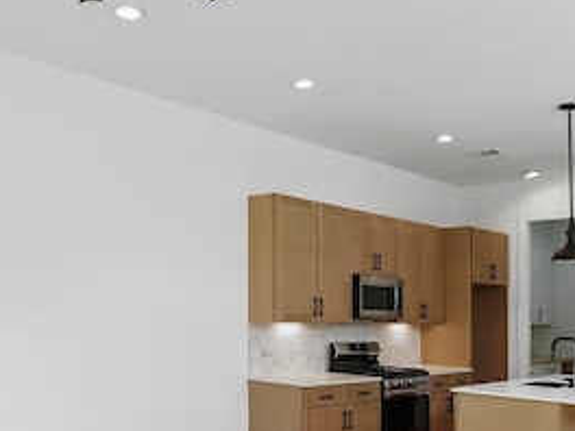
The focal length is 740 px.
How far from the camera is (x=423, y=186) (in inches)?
318

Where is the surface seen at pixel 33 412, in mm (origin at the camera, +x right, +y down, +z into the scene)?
(-1550, 1201, 4285)

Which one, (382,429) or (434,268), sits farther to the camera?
(434,268)

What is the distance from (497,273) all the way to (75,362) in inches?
195

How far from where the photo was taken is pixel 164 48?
14.2ft

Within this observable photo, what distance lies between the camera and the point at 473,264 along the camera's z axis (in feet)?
25.1

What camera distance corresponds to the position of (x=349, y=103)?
5355 millimetres

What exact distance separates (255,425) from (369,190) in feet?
8.78

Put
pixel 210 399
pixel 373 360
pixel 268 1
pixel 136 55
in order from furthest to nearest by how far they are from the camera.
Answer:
pixel 373 360, pixel 210 399, pixel 136 55, pixel 268 1

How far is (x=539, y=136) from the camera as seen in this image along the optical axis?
625cm

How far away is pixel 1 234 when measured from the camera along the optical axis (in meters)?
4.26

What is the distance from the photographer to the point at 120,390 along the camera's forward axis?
15.7 ft

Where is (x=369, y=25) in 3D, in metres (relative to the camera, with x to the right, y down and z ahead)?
(0.41, -0.96, 3.97)

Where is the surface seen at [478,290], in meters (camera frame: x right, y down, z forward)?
(2.10, 0.86, 8.31)

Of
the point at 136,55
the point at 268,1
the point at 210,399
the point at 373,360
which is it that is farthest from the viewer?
the point at 373,360

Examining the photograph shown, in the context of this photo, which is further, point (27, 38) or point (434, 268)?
point (434, 268)

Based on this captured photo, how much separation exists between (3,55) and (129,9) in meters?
1.10

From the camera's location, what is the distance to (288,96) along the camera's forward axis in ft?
17.1

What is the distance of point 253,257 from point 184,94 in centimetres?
141

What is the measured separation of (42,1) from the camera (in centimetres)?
368

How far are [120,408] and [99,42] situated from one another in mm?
2330

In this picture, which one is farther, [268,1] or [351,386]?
[351,386]

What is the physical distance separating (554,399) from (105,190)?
324cm
